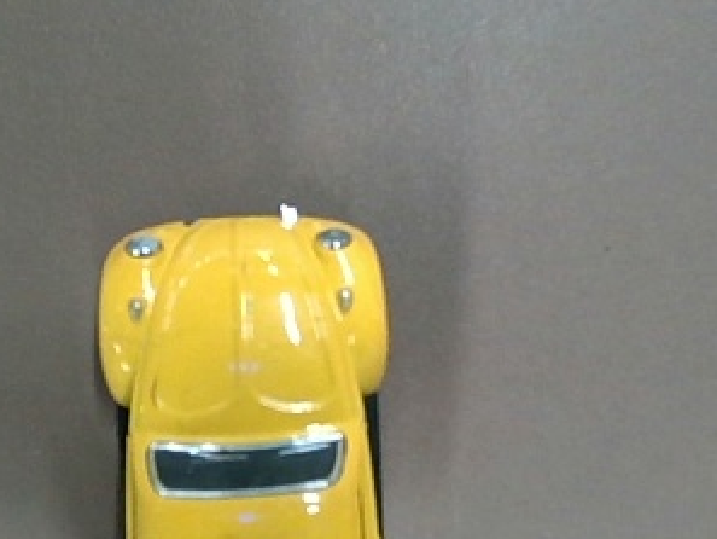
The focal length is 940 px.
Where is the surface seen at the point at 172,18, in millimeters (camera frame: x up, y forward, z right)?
(45, 168, -34)

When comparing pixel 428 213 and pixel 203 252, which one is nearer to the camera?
pixel 203 252

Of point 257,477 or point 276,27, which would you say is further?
point 276,27

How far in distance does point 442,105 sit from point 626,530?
89 mm

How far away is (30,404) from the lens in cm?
16.8

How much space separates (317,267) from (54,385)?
57mm

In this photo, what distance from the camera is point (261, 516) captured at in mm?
137

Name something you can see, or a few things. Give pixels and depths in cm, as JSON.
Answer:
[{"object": "car", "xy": [247, 462], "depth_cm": 13.8}]

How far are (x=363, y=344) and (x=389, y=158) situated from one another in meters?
0.041

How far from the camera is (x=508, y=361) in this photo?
178 mm

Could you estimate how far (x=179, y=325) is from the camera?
0.142m

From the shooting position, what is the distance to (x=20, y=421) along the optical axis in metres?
0.168

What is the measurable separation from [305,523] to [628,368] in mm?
76

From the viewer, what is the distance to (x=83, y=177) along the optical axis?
0.168 metres

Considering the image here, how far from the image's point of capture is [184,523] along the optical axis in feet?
0.449

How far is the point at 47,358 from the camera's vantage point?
0.552 ft

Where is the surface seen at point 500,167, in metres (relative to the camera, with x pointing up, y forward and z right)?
(0.019, 0.176, 0.026)
